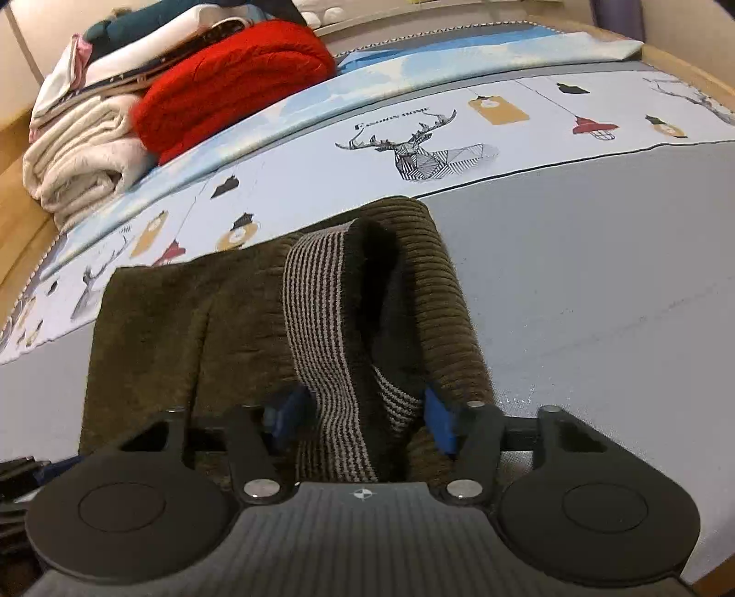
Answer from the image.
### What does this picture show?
A black gripper is at a dark, partly folded garment with a striped band, lying on a grey surface with a printed deer pattern, with a pile of folded fabrics behind it.

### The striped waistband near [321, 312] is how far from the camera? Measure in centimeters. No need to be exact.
15 centimetres.

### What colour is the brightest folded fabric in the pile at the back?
Red

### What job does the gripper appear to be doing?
Folding a garment

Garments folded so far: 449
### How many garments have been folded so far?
449 garments

